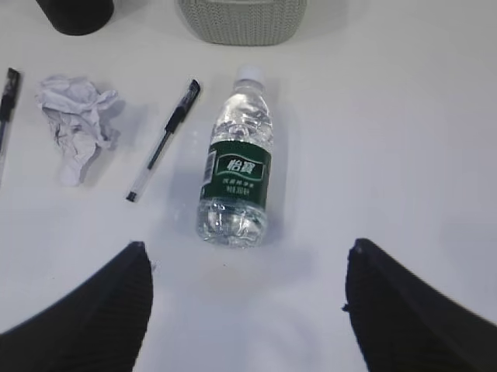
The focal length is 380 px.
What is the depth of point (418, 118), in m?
0.404
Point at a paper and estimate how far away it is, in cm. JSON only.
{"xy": [76, 124], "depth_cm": 36.5}
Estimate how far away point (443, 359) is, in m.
0.065
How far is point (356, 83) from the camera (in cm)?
42.3
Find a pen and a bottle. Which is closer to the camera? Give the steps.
Pen: at (163, 140), depth ≈ 39.9 cm
Bottle: at (237, 173), depth ≈ 32.4 cm
Compare the depths: 32.4 < 39.9
Closer: bottle
